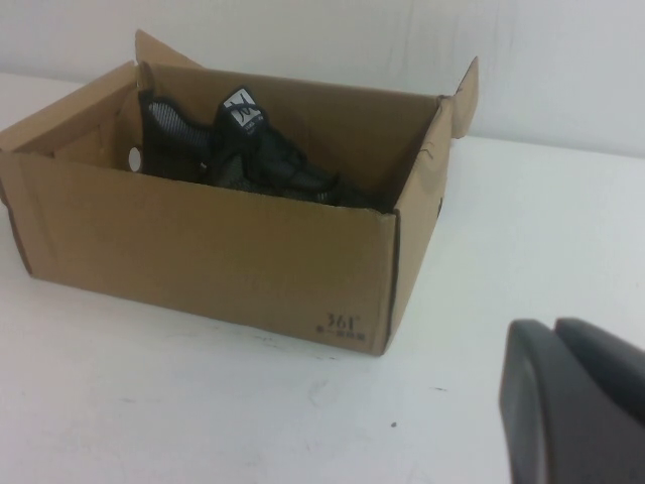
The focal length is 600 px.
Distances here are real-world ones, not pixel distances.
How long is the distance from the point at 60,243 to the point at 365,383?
26.7 cm

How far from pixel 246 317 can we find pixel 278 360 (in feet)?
0.153

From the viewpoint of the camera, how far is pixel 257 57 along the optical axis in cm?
83.6

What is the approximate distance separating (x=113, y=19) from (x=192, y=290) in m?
0.575

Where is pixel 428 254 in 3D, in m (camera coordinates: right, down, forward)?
(0.108, 0.005, 0.566)

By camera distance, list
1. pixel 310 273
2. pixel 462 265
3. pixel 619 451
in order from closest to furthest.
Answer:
pixel 619 451 → pixel 310 273 → pixel 462 265

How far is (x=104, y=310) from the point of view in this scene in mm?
494

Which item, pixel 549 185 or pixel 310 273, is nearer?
pixel 310 273

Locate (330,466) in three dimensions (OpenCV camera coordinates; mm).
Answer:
(10, 134, 375)

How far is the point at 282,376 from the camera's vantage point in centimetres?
43.5

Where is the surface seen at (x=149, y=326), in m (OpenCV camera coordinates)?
(-0.129, 0.061, 0.479)

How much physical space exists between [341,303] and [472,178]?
1.075 ft

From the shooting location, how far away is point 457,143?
771 mm

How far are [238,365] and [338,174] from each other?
8.63 inches

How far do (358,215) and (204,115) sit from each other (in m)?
0.303

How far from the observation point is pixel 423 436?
394 millimetres

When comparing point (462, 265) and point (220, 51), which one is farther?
point (220, 51)

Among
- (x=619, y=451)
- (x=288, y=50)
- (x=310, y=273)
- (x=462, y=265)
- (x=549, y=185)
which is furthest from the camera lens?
(x=288, y=50)

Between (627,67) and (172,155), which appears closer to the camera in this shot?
(172,155)

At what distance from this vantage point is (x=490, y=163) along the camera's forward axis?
72.5 cm

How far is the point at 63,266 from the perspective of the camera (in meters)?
0.506

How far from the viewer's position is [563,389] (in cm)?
9.0

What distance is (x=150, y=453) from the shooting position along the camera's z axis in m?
0.380
